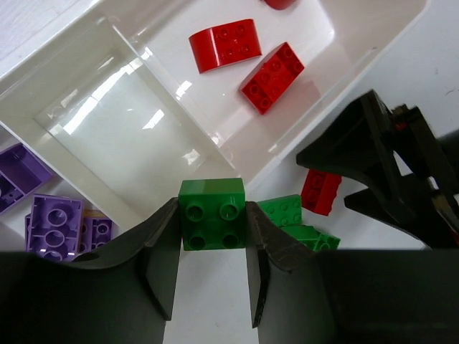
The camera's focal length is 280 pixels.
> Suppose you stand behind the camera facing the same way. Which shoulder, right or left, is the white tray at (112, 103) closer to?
left
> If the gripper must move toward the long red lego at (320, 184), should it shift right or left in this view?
right
